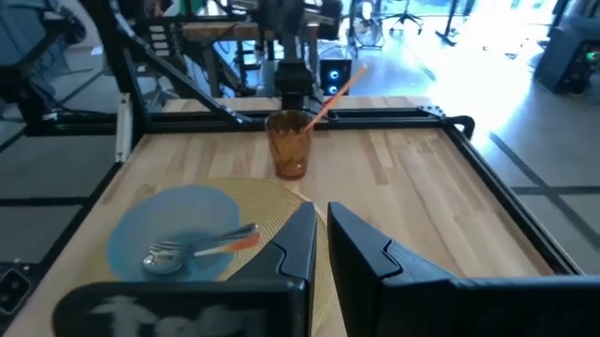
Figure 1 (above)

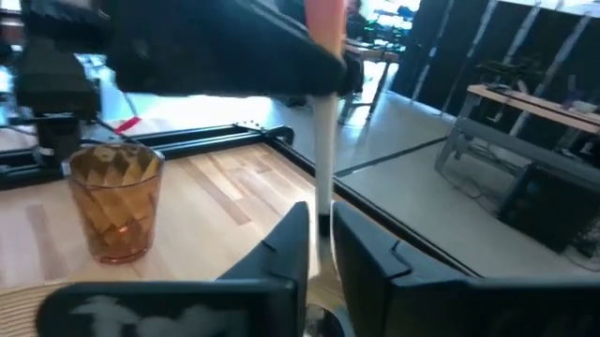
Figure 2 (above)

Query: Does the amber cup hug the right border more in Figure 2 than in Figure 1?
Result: No
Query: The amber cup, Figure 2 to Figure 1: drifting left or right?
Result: Right
